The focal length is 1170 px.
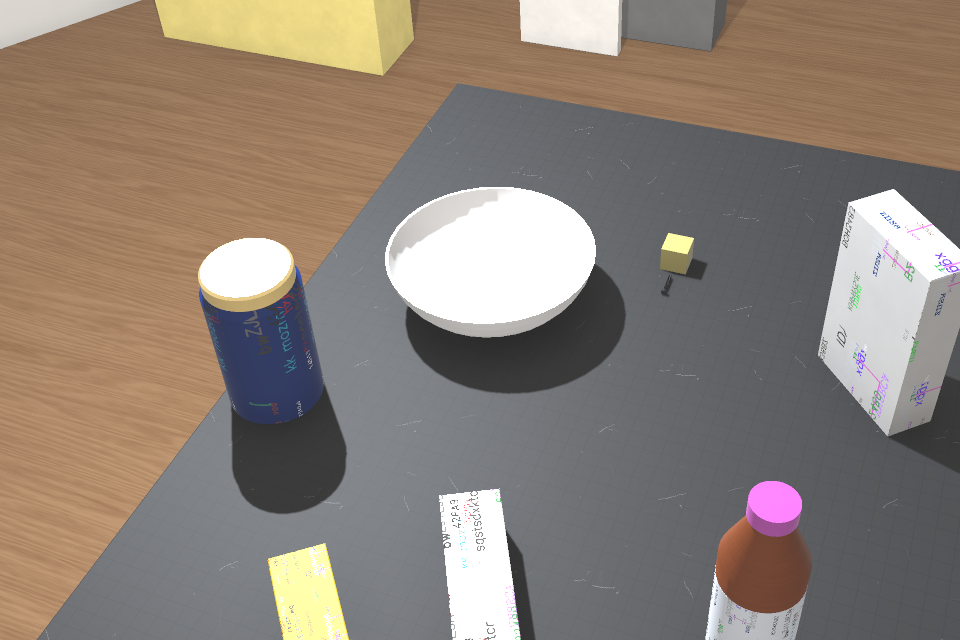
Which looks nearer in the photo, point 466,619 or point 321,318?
point 466,619

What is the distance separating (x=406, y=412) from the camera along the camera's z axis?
972mm

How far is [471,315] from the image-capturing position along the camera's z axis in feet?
3.436

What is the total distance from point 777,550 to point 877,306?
28.6cm

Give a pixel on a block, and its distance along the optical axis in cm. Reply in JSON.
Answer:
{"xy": [676, 253], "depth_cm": 106.4}

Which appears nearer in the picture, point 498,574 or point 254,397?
point 498,574

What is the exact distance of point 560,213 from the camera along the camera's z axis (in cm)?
107.7

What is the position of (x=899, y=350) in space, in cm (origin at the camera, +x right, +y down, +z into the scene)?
(31.3, 2.3, 87.3)

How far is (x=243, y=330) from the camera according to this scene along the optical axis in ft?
2.918

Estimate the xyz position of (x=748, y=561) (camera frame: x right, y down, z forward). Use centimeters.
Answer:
(15.6, 14.1, 68.1)

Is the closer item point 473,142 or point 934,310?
point 934,310

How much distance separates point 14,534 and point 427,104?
4.908 feet

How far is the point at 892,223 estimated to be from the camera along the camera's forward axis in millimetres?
858

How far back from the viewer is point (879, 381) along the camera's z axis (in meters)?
0.911

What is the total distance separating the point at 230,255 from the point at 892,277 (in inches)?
19.61

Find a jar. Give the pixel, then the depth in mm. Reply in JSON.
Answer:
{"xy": [261, 330], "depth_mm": 892}

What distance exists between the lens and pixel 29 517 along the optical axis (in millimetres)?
2116

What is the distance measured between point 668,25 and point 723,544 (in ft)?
8.572

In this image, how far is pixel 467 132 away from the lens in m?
1.262
